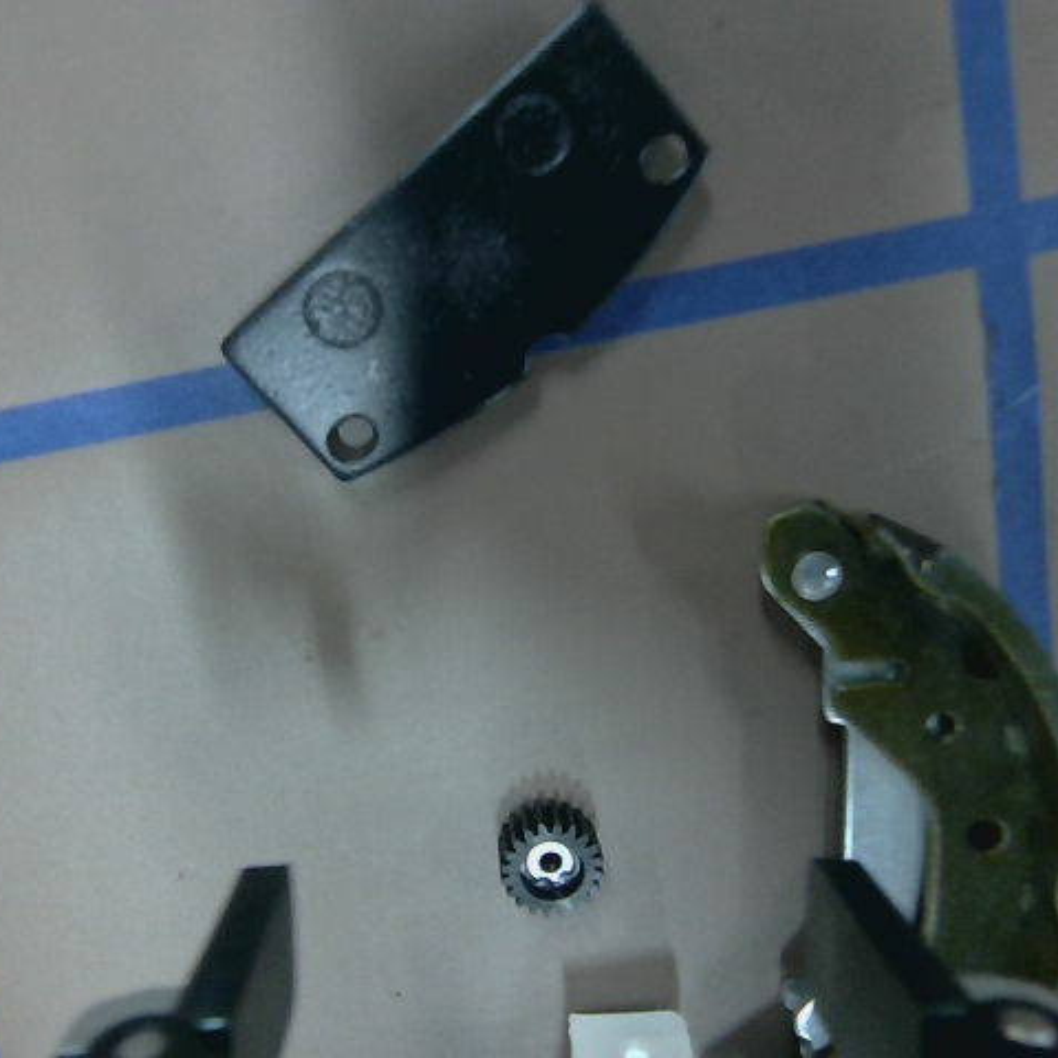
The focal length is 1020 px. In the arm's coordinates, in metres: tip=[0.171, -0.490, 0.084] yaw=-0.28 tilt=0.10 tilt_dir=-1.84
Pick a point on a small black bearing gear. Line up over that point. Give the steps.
Small black bearing gear: at (552, 854)
Where the gripper would land: (526, 760)
Gap right in the image ≈ 0.006 m
Gap up in the image ≈ -0.020 m
Image right, in the arm's axes = (cos(yaw), sin(yaw)) = (cos(-0.28), sin(-0.28)) = (0.961, -0.276)
Image up, in the arm's axes = (-sin(yaw), cos(yaw)) = (0.276, 0.961)
Move = gap right × image right + gap up × image up = 0.006 × (0.961, -0.276) + (-0.020) × (0.276, 0.961) = (0.000, -0.021) m
New position = tip + move = (0.171, -0.490) + (0.000, -0.021) = (0.171, -0.511) m
Length of the move = √(0.000² + (-0.021)²) = 0.021 m
Lined up before the move (within 0.02 m)? 0.021 ≥ 0.02, so no
